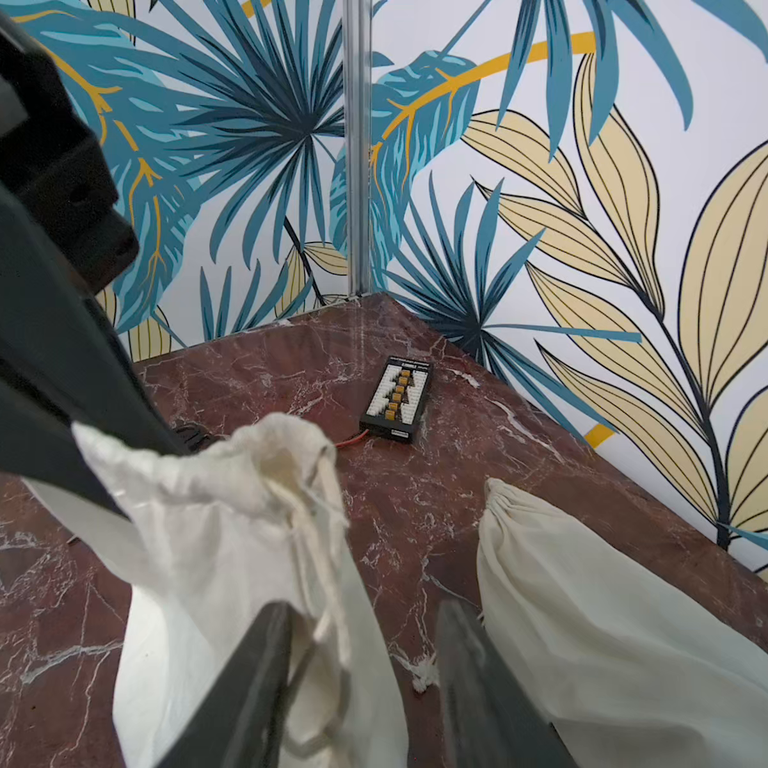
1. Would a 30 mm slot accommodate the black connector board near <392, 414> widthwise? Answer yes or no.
no
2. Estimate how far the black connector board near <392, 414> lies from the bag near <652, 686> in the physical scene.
343 mm or so.
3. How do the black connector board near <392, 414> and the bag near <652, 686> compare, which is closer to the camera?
Looks like the bag.
